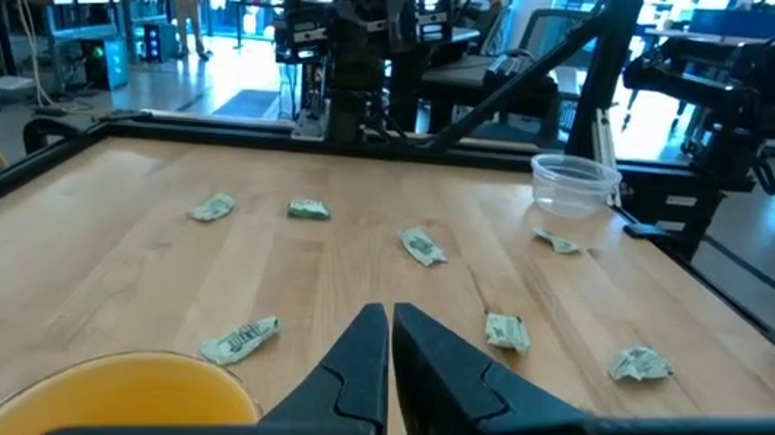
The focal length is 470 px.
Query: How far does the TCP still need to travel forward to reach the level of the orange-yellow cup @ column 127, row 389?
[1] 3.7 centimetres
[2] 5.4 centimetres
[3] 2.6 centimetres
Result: 1
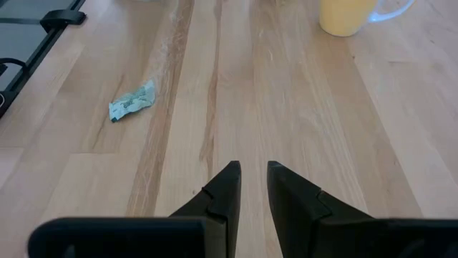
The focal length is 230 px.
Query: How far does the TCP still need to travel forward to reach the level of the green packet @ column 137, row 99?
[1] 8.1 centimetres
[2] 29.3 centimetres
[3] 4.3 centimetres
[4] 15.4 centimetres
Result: 4
